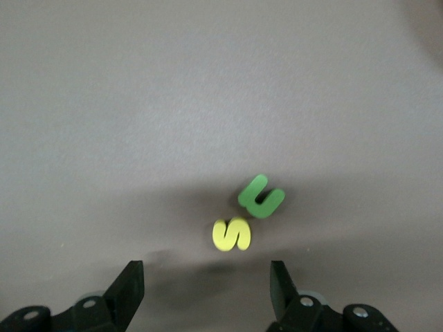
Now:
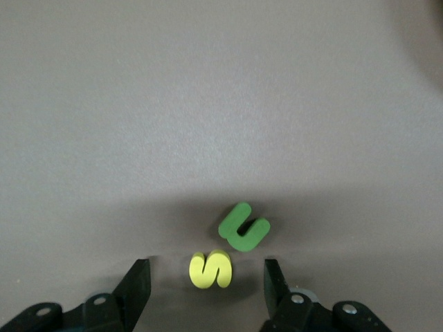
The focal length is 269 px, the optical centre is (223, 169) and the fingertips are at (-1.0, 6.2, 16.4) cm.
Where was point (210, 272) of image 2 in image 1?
[231, 236]
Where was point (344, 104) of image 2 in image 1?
[352, 84]
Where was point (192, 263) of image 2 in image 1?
[215, 228]
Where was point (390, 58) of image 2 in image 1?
[397, 39]
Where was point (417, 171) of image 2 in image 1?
[419, 146]
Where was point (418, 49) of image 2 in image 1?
[424, 29]
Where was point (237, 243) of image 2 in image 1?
[255, 211]
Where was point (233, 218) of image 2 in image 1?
[251, 189]
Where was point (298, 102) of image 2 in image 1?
[310, 82]
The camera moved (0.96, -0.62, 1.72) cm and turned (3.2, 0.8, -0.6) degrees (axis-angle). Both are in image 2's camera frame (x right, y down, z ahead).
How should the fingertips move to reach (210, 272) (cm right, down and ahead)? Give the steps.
Same point in image 1: (231, 236)
Lens distortion: small
Corrected for the turn = (231, 236) rotated by (-3.2, -0.8, 0.6) degrees = (227, 252)
Disparity in y = 252 - 272 = -20 px
Pixels from centre = 252 - 169 = 83 px
Depth = (focal length · move down - pixels from centre · move ahead) / disparity = (269 · (-0.62) - 83 · 1.72) / (-20) = (-166.78 - 142.76) / (-20) = -309.54 / (-20) = 15.5 cm
Right of the camera = (x - centre x) · depth / focal length = (210 - 223) · 15.5 / 269 = -0.7 cm
Down from the camera = (y - centre y) · depth / focal length = (272 - 169) · 15.5 / 269 = 5.9 cm
Offset = (right, down, depth) - fingertips = (-0.7, 5.9, 15.5) - (-1.0, 6.2, 16.4) = (0.3, -0.3, -0.9) cm
Between the fingers? yes
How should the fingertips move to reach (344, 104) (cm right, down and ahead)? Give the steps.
Same point in image 1: (352, 84)
Lens distortion: small
Corrected for the turn = (352, 84) rotated by (-3.2, -0.8, 0.6) degrees = (346, 102)
Disparity in x = 346 - 344 = 2 px, too small to triangulate
Estimated depth ≈ 16.5 cm
Right of the camera = (x - centre x) · depth / focal length = (344 - 223) · 16.5 / 269 = 7.4 cm
Down from the camera = (y - centre y) · depth / focal length = (104 - 169) · 16.5 / 269 = -4.0 cm
Offset = (right, down, depth) - fingertips = (7.4, -4.0, 16.5) - (-1.0, 6.2, 16.4) = (8.4, -10.2, 0.1) cm
Between the fingers? no
